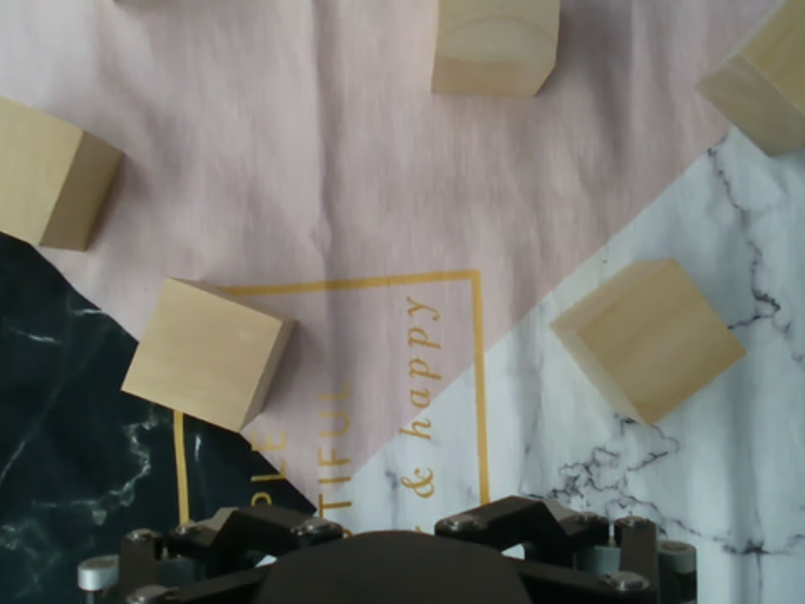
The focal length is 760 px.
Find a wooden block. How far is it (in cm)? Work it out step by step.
Position in the image: (649, 341)
Edge pixels: (607, 283), (689, 395)
Span in the image = sqrt((689 - 607)**2 + (395 - 283)**2) = 139 px
Real span ~ 7.0 cm
Distance = focal length * real span / span in the image = 760 * 7.0 / 139 = 38.3 cm
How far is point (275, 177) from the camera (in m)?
0.423
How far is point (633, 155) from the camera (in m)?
0.427
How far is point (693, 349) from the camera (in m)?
0.373
